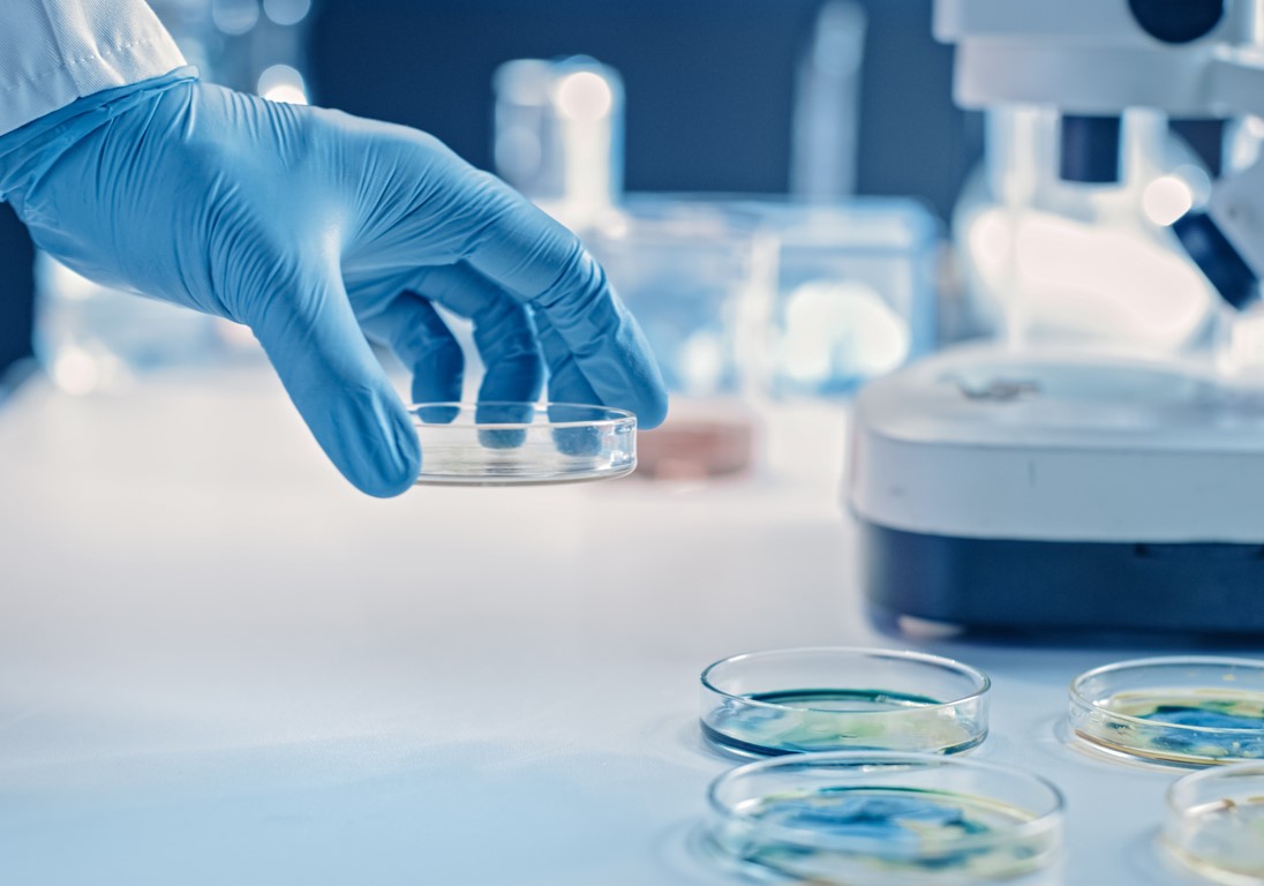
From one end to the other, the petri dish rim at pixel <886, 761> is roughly 92 millimetres.
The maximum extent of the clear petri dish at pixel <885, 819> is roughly 90 millimetres.
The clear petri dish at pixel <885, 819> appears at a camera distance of 664 millimetres.
